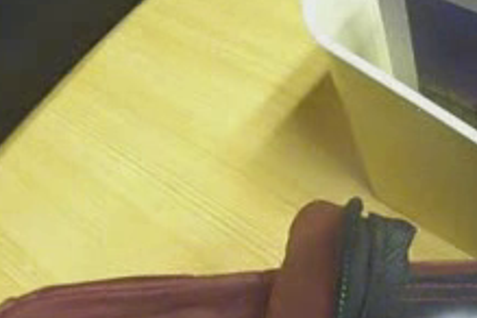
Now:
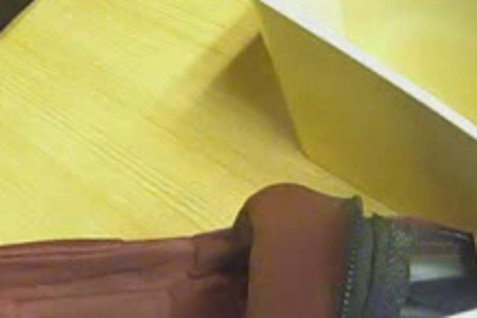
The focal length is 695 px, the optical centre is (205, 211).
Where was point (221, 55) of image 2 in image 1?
[289, 95]
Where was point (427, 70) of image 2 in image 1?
out of view
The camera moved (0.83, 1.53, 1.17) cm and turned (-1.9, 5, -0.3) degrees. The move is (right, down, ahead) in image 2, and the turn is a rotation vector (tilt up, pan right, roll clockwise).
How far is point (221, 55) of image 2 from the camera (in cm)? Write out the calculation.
In image 1: (289, 95)
Lens distortion: too large to triangulate
Depth ≈ 51.3 cm
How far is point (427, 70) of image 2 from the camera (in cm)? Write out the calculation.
In image 1: out of view, so can't triangulate
Depth ≈ 42.7 cm
